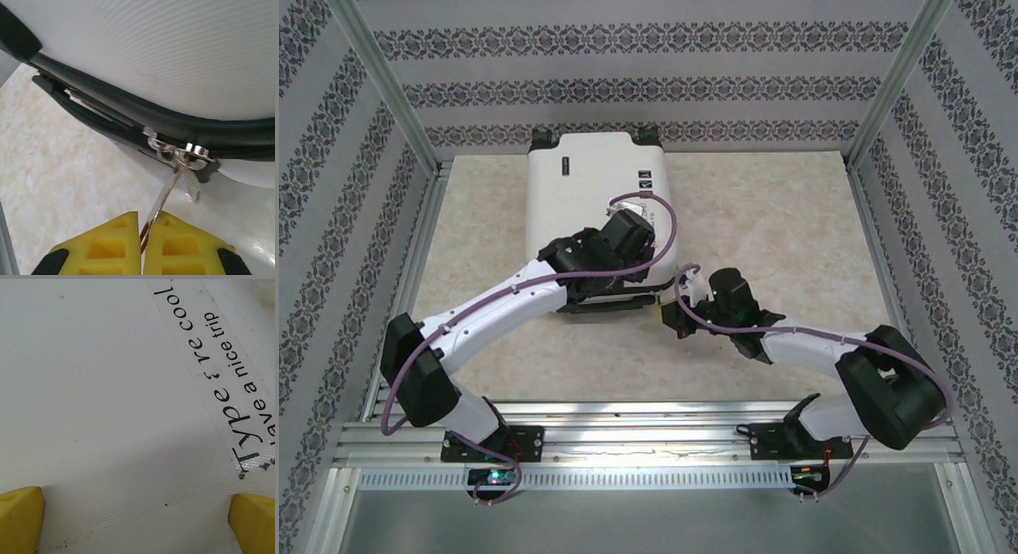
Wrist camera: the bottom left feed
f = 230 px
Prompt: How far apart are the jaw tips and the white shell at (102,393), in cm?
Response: Around 5.6 cm.

